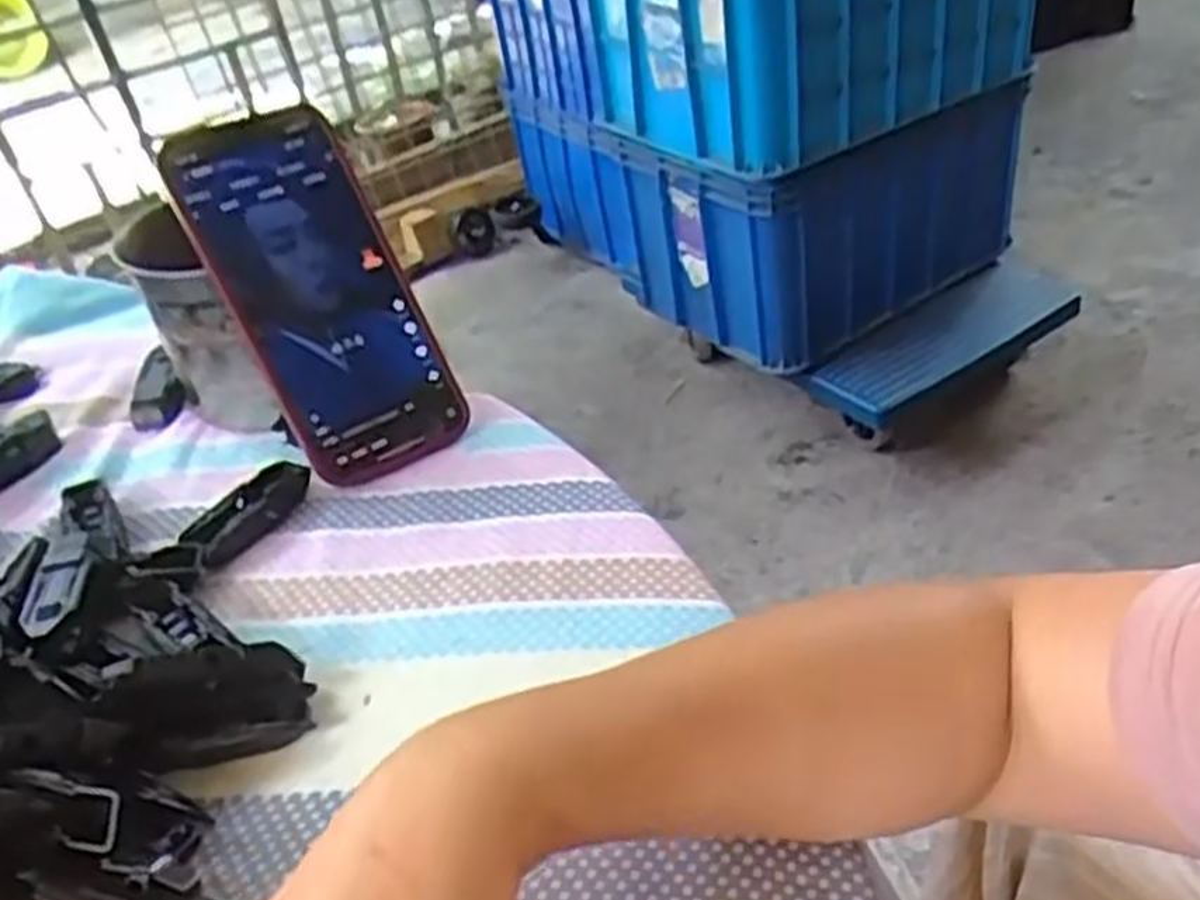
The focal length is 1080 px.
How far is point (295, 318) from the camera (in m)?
0.470
